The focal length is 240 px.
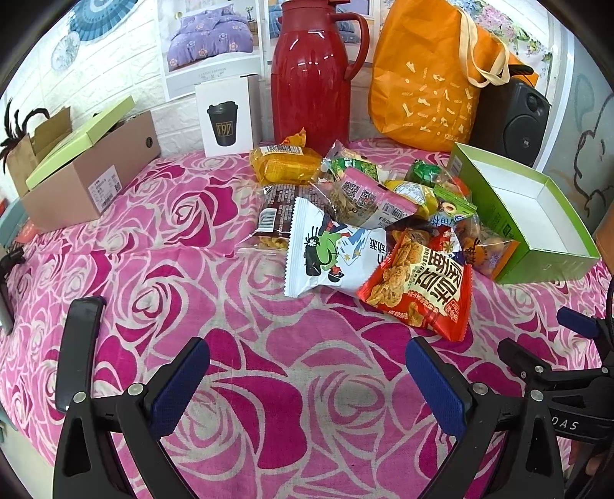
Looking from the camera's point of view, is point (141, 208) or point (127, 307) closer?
point (127, 307)

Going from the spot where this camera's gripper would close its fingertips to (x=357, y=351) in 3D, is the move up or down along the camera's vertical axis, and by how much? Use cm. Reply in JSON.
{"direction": "down", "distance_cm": 2.8}

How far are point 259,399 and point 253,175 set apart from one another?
280 mm

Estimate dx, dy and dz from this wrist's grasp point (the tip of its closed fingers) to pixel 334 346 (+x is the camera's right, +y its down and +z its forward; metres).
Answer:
(0.020, 0.023, 0.042)

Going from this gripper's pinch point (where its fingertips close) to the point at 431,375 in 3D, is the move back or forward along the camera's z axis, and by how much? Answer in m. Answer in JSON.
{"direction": "back", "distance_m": 0.051}

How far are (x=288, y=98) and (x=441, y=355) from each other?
1.261ft

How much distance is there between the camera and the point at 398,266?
176mm

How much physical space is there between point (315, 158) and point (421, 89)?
24.8 cm

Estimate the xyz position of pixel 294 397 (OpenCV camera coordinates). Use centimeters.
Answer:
(-0.9, 8.8, 14.6)

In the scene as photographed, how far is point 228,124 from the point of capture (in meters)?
0.336

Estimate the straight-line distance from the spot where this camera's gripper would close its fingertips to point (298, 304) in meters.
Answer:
0.065

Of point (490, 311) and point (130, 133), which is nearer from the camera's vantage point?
point (490, 311)

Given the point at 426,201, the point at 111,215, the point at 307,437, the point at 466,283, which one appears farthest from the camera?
the point at 111,215

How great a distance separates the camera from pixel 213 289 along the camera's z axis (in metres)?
0.204

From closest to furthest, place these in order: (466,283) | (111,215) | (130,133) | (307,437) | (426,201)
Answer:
1. (307,437)
2. (466,283)
3. (426,201)
4. (111,215)
5. (130,133)

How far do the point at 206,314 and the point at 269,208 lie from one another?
116mm

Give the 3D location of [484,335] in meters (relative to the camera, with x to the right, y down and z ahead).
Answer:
(0.166, 0.062, 0.172)

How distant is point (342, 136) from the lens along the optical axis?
1.159 ft

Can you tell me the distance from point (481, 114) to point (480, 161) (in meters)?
0.166

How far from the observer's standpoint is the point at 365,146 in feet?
1.287

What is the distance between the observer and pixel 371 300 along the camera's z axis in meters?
0.167

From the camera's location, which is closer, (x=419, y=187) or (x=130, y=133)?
(x=419, y=187)

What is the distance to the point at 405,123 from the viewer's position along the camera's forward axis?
1.056 feet

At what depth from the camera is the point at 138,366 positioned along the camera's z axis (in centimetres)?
15.3

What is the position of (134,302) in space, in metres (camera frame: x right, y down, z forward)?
(-0.178, 0.034, 0.193)

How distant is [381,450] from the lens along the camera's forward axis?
0.120 metres

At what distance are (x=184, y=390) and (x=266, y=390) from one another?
8.3 centimetres
